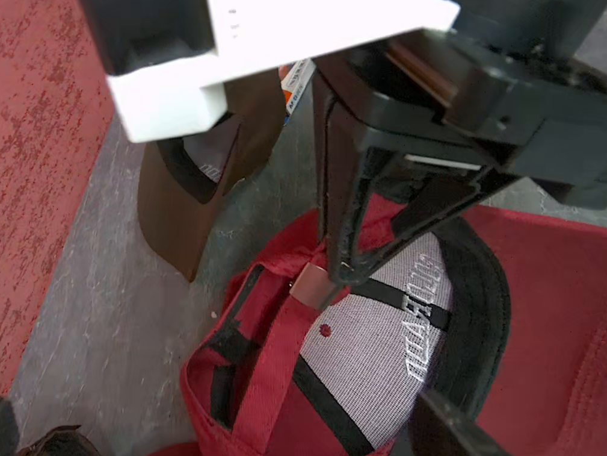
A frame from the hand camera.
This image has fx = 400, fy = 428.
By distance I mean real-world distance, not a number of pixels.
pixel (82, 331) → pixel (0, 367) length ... 0.126 meters
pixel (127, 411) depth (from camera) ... 0.395 meters
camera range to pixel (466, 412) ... 0.246 meters
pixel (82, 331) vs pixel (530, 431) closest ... Pixel (530, 431)
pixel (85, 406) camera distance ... 0.414 meters
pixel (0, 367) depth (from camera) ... 0.460 meters
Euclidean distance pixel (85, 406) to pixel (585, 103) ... 0.475 meters
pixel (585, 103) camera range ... 0.106 meters
